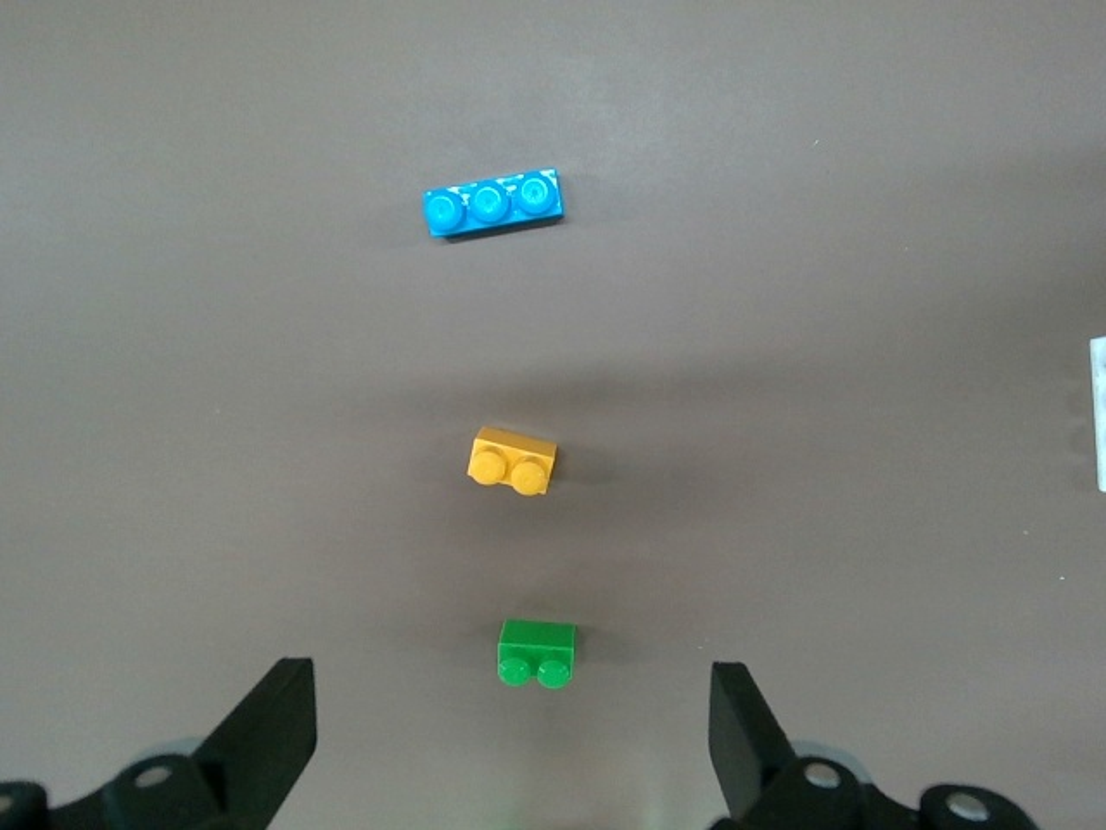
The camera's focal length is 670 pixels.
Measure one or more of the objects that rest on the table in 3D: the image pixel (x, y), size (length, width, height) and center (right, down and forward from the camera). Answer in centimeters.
- yellow toy brick: [524, 464]; [6.1, 3.4, 4.8]; [-3.1, 3.4, 52.1] cm
- green toy brick: [526, 649]; [6.3, 3.6, 4.6]; [-1.4, 20.0, 56.4] cm

